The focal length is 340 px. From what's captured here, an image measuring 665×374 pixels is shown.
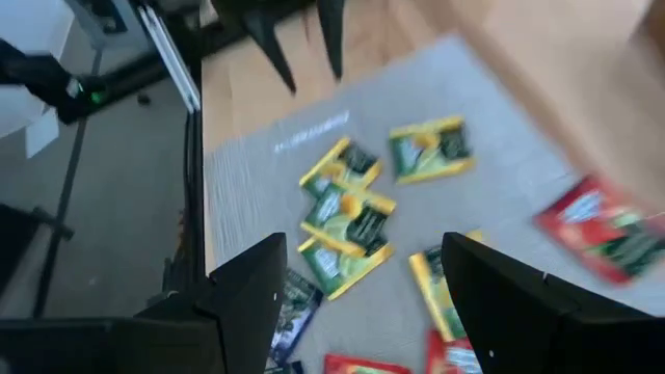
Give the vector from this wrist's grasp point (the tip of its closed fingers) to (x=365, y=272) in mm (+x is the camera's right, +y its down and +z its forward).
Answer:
(16, 61, 200)

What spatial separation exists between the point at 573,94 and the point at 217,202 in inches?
15.89

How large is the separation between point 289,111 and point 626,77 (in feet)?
1.193

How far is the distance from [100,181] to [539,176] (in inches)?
75.21

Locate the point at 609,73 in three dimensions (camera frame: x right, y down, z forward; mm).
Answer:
(271, -112, 330)

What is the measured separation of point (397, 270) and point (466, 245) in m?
0.222

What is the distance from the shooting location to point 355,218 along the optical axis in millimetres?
337

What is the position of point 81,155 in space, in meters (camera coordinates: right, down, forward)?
(-1.384, -0.169, 1.808)

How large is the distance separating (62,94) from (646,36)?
788 mm

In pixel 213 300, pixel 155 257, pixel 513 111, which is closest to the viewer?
pixel 213 300

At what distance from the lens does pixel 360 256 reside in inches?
12.52

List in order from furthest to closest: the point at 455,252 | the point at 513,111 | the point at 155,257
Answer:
1. the point at 155,257
2. the point at 513,111
3. the point at 455,252

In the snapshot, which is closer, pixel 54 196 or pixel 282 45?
pixel 282 45

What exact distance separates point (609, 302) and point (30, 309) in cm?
193.5

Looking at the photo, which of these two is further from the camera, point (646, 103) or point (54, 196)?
point (54, 196)

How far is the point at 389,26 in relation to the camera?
461mm

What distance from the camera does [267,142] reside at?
1.411ft

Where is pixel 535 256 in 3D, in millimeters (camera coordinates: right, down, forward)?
(164, 57, 275)

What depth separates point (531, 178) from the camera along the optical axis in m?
0.306

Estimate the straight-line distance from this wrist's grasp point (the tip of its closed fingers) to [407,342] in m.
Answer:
0.204

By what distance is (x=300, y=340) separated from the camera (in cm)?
30.1

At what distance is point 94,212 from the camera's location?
1556 mm

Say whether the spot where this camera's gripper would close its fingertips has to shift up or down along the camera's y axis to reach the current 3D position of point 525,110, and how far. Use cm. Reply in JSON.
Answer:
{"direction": "up", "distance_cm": 9.5}

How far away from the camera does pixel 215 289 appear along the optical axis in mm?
67

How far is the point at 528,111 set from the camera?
1.107 ft

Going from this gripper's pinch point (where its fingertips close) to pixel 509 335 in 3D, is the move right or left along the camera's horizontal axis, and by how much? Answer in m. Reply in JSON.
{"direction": "right", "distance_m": 0.027}

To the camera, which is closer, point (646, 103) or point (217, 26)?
point (646, 103)
